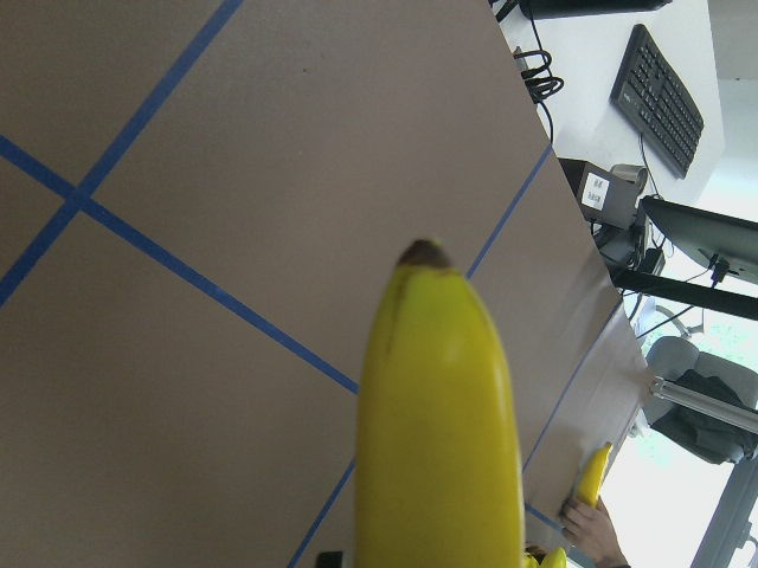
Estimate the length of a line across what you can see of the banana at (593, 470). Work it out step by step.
Real size ≈ 11.0 cm
Edge pixels: (585, 502), (600, 448)
Size in pixels = √((600 − 585)² + (502 − 448)²) = 56 px
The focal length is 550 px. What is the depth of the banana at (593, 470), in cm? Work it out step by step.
Distance from the camera = focal length × real size / size in pixels = 550 × 11.0 / 56 = 108.0 cm
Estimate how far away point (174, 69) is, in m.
0.376
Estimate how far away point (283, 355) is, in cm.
50.7
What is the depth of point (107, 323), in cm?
39.1
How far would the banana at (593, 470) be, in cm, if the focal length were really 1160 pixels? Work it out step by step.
Distance from the camera = focal length × real size / size in pixels = 1160 × 11.0 / 56 = 227.9 cm
